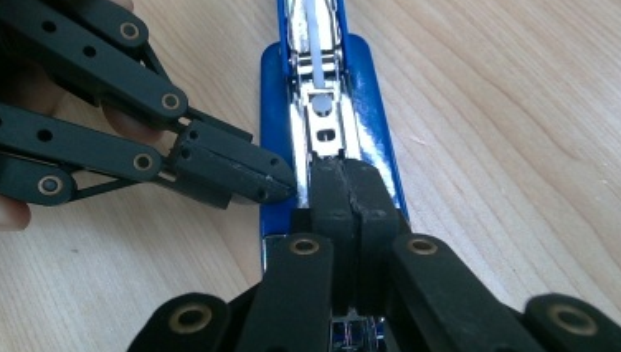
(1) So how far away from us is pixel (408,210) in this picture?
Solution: 5.7 inches, roughly.
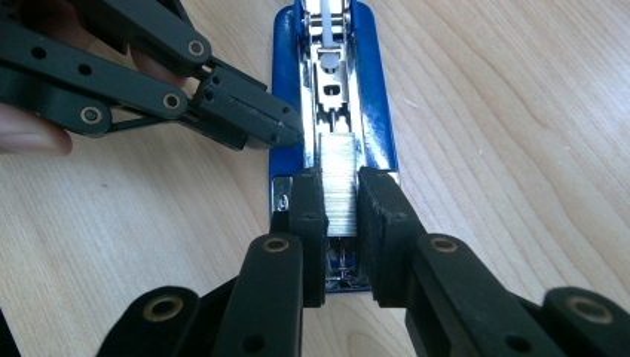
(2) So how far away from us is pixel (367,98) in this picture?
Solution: 5.6 inches, roughly.
